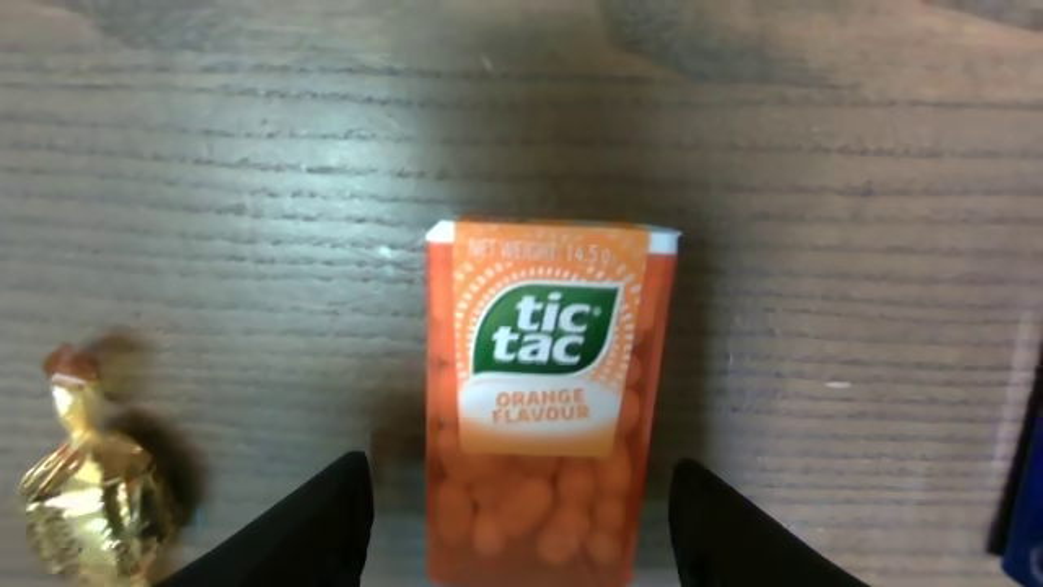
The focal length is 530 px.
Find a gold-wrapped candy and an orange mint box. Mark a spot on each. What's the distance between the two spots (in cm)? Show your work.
Gold-wrapped candy: at (92, 489), depth ~ 8.9 cm
Orange mint box: at (548, 291), depth ~ 7.7 cm
Gap across the image ~ 8.4 cm
Depth gap = 8.9 - 7.7 = 1.2 cm
Straight-line distance = sqrt(gap across the image**2 + depth gap**2) = sqrt(8.4**2 + 1.2**2) = 8.5 cm
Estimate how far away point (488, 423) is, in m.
0.081
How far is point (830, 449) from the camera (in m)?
0.104
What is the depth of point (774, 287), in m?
0.096
